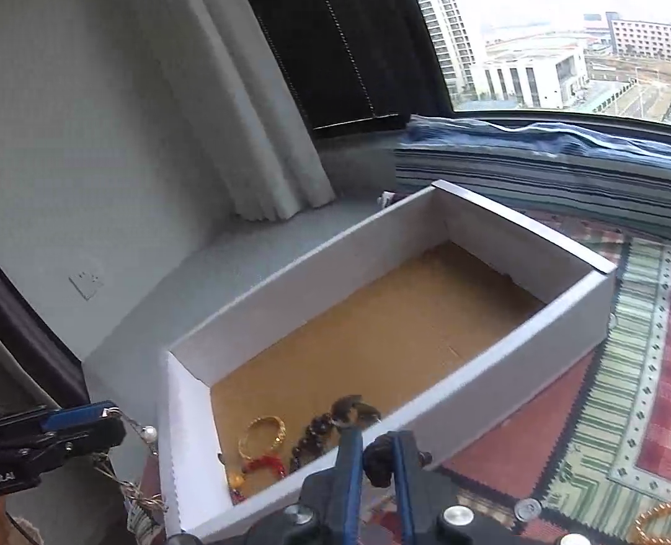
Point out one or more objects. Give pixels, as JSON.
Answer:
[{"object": "pearl", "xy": [151, 434]}]

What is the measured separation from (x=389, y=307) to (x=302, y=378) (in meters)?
0.155

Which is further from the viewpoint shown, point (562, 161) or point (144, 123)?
point (144, 123)

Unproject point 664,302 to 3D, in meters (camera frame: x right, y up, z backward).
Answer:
(0.394, -0.017, -0.335)

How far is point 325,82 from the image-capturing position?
92.7 centimetres

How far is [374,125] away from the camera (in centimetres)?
90.0

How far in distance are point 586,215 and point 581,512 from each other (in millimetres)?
442

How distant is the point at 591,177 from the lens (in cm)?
47.0

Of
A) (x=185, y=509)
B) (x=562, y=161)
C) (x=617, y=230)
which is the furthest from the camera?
(x=562, y=161)

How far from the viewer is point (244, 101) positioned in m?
0.798

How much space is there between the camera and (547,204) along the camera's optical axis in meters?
0.542

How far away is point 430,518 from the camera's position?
6.8cm

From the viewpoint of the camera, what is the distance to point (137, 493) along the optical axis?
428 mm

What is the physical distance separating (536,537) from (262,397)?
376 mm

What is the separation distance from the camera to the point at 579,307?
0.293m

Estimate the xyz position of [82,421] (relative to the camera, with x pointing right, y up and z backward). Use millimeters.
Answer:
(-156, -80, -180)

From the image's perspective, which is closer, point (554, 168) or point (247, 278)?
point (554, 168)

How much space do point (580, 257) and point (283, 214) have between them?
0.746 metres
